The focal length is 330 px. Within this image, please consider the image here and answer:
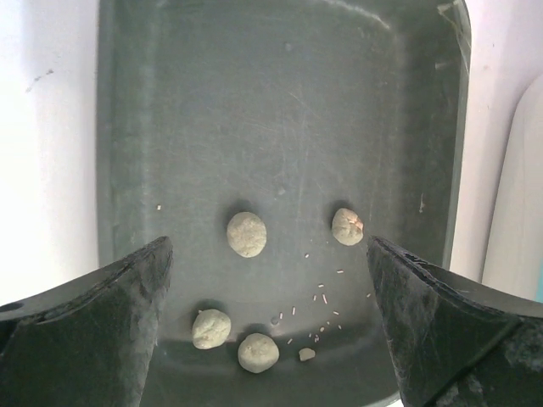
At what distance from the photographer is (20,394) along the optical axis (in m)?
0.065

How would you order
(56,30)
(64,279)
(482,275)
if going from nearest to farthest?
(56,30) → (64,279) → (482,275)

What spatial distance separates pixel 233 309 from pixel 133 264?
189mm

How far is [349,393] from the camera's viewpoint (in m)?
0.276

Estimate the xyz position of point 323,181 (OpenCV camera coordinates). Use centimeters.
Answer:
(4.4, -2.0, 29.2)

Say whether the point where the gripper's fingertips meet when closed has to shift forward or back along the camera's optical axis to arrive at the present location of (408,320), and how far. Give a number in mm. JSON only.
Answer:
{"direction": "back", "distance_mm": 44}

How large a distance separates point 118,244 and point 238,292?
11.4 cm

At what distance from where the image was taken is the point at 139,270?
114 millimetres

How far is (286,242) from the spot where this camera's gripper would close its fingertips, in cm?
14.2

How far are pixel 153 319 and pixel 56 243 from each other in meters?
0.166

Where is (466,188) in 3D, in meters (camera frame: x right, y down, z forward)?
(0.198, -0.016, 0.338)

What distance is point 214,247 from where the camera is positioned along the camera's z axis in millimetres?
273

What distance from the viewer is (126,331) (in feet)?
0.340

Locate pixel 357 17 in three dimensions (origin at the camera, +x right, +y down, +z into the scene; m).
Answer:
(0.071, -0.158, 0.277)

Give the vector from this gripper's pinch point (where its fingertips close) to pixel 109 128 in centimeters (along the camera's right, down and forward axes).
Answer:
(-9.2, -6.2, 3.9)

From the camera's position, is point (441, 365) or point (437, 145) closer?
point (441, 365)

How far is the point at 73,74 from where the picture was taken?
233 millimetres

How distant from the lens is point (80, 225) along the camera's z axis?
0.246m

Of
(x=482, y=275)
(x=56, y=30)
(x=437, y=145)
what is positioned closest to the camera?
(x=56, y=30)

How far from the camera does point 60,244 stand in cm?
24.4

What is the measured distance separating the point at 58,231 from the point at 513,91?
44.0cm

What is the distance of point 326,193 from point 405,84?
4.74 inches

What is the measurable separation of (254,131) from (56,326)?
0.219 metres

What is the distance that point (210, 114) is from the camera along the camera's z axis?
259 mm

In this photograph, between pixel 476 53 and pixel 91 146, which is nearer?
pixel 91 146

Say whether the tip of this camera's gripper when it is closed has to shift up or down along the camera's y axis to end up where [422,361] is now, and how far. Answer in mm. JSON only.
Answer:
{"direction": "down", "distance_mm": 28}
